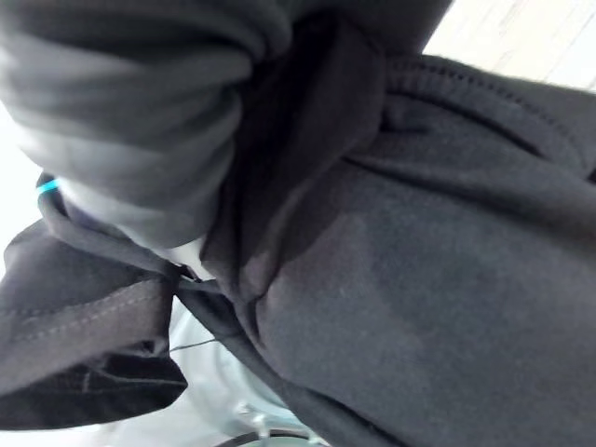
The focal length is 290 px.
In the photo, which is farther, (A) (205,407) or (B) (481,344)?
(A) (205,407)

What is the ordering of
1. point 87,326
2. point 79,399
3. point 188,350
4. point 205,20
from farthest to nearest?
point 188,350 > point 79,399 > point 87,326 > point 205,20

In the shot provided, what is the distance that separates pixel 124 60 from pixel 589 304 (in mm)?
98

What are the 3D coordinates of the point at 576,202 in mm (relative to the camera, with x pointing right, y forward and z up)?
(61, 60, 7)

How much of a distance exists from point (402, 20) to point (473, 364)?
0.080 meters

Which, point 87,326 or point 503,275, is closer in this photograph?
point 503,275

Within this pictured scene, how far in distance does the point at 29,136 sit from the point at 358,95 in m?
0.073

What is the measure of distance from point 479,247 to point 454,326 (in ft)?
0.064

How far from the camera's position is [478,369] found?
0.223 ft

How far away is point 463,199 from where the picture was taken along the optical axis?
2.75 inches

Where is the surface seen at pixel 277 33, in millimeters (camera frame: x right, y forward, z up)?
(-1, 53, 37)

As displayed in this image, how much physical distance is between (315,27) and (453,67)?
0.034m

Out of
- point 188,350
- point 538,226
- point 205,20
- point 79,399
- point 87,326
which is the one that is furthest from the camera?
point 188,350

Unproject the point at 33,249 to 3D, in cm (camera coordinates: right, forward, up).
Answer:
(-8.9, 10.5, -0.4)

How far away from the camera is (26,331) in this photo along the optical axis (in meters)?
0.098

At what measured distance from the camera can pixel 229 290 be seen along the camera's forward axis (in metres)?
0.086

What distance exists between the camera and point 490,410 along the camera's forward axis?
6.8cm

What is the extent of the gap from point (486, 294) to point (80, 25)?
0.088m

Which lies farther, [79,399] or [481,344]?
[79,399]

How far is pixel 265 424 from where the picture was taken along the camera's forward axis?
1.442ft

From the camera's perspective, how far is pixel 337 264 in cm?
8.0

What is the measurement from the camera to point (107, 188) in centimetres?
7.1

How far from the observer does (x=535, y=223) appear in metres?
0.065
